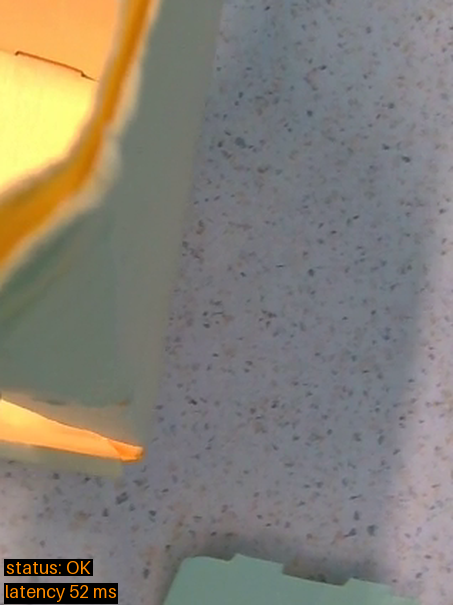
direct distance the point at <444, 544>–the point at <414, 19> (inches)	9.9
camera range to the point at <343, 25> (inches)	11.2
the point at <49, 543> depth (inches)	7.1
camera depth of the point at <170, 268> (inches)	8.7
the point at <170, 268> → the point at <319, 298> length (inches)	2.6
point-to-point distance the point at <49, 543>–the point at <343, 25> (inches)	10.4
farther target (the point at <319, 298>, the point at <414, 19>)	point at <414, 19>
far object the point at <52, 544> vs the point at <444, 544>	point at <444, 544>
